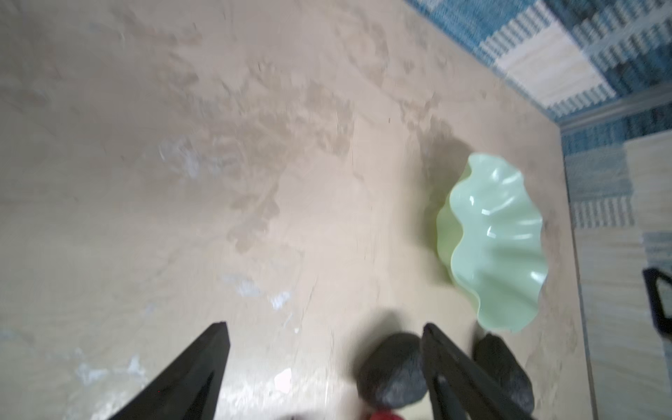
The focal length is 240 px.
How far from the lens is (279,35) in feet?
0.91

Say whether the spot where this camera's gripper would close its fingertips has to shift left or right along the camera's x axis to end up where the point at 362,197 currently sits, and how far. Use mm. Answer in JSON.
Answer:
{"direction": "right", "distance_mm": 50}

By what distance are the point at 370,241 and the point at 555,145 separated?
68.6 centimetres

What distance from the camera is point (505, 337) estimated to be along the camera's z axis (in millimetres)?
399

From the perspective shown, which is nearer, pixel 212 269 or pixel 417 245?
pixel 212 269

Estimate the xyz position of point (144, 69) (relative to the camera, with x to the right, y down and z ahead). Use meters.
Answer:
(-0.158, -0.110, 0.208)

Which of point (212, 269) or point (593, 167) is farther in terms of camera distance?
point (593, 167)

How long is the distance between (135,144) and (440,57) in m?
0.48

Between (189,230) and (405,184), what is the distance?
0.896 ft

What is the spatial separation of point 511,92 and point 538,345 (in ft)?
1.66

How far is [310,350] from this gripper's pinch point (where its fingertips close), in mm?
172

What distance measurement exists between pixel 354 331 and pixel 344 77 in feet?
0.97

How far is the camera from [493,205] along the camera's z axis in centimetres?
39.3

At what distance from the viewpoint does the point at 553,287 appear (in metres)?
0.51

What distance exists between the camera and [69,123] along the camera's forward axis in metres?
0.18

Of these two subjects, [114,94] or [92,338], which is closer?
[92,338]

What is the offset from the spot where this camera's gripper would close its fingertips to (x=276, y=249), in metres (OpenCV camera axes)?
(-0.047, -0.007, 0.144)

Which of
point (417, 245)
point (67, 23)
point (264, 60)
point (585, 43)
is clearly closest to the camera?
point (67, 23)

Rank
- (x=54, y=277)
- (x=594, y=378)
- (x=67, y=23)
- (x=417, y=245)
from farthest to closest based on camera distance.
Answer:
(x=594, y=378)
(x=417, y=245)
(x=67, y=23)
(x=54, y=277)

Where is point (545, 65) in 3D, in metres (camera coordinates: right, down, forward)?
(0.507, -0.293, 0.534)

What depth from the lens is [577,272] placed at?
616 millimetres

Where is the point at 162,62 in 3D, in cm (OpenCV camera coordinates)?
(-14.7, -12.0, 21.5)

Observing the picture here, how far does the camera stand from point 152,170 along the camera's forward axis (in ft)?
0.66

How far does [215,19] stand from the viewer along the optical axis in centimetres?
24.4

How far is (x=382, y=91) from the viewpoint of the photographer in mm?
343

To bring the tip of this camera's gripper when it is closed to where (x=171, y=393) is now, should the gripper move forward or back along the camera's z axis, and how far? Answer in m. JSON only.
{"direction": "back", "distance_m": 0.032}

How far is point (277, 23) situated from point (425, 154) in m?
0.27
